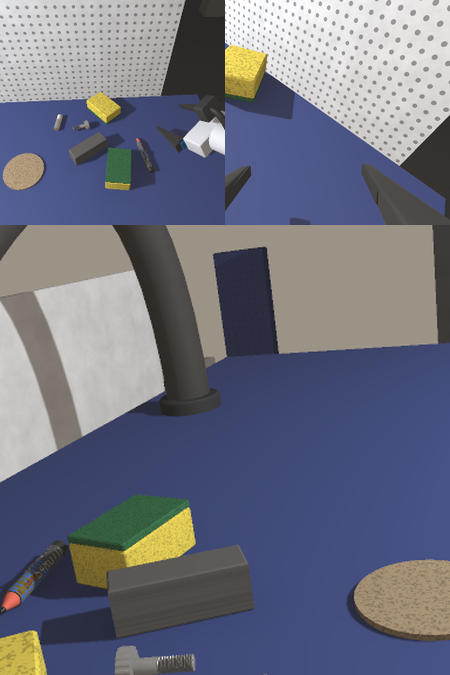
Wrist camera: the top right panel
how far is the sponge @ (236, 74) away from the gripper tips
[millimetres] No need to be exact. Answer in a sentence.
The Euclidean distance from the gripper fingertips to the sponge @ (236, 74) is 152 mm.

